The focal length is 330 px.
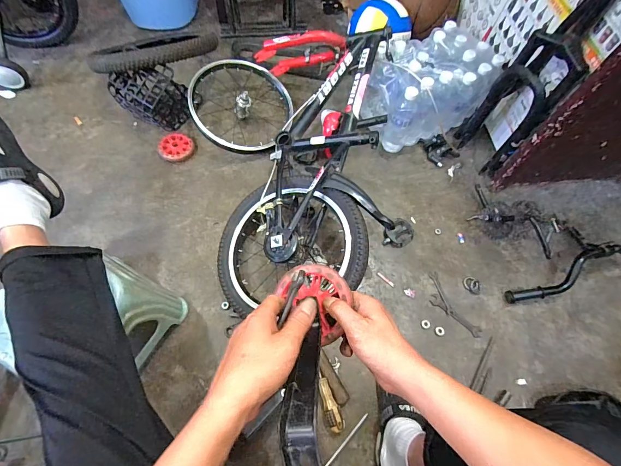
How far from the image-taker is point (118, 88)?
3.157 feet

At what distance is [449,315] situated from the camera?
85.4 centimetres

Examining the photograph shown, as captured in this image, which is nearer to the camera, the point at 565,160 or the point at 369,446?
the point at 369,446

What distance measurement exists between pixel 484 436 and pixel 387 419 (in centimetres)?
43.8

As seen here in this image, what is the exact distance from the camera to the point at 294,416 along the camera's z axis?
1.067ft

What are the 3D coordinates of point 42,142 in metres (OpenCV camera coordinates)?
(-0.813, -0.274, 1.012)

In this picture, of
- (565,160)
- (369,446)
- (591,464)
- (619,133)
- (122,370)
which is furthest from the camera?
(565,160)

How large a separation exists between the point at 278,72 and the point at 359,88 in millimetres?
353

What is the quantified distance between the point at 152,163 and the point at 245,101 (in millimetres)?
336

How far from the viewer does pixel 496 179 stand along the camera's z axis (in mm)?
959

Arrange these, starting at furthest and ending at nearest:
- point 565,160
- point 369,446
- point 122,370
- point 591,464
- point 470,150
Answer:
point 470,150
point 565,160
point 369,446
point 122,370
point 591,464

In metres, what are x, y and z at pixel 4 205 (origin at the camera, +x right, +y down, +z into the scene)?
(-0.550, -0.050, 0.598)

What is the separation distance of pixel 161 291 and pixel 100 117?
675mm

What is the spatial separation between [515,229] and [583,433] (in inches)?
19.69

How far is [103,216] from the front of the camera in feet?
3.086

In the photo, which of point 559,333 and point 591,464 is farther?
point 559,333

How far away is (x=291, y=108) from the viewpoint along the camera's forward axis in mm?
1069

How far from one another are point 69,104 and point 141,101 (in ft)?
0.987

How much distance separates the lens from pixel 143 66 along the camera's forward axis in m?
0.929

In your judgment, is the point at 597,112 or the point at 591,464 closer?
the point at 591,464

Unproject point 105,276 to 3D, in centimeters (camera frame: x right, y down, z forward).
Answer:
(-38.6, 8.2, 62.8)

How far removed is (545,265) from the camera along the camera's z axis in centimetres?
92.2

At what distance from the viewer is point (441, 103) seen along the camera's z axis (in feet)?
3.112
